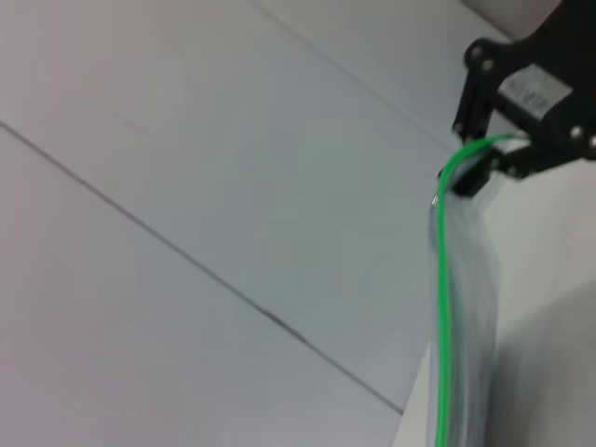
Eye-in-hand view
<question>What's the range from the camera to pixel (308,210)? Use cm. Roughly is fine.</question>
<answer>59 centimeters</answer>
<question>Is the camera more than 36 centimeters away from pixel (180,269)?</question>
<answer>Yes</answer>
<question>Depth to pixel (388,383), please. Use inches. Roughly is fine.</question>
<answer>22 inches</answer>
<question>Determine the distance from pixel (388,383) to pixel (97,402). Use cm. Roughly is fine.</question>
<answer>27 centimeters</answer>
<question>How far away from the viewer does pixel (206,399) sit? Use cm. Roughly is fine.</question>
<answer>50 centimeters</answer>
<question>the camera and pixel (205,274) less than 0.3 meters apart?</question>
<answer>No</answer>
